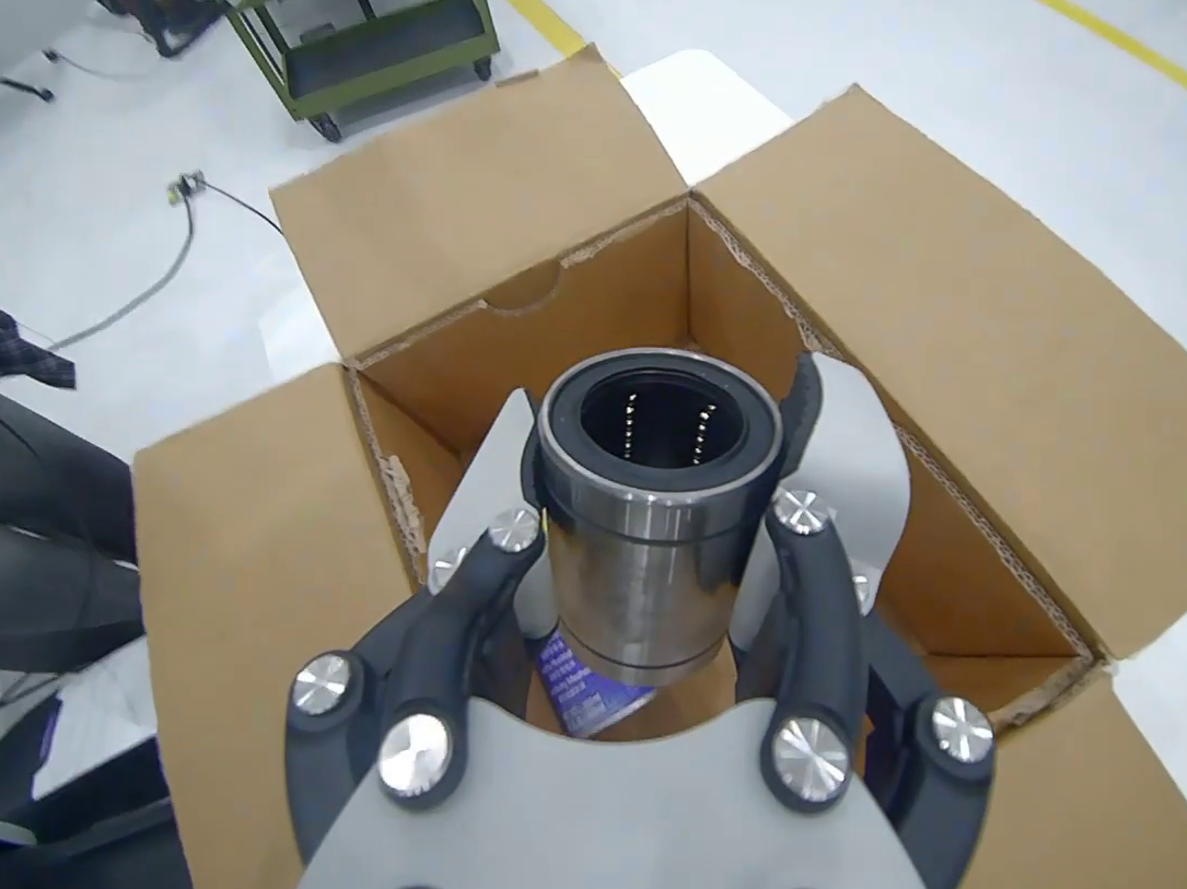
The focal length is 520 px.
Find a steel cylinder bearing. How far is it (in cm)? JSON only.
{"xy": [656, 518], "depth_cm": 9.2}
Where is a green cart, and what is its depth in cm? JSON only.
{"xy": [391, 27], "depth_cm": 155.3}
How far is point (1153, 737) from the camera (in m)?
0.299
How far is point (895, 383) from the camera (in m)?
0.240
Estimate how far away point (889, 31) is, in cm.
168.3
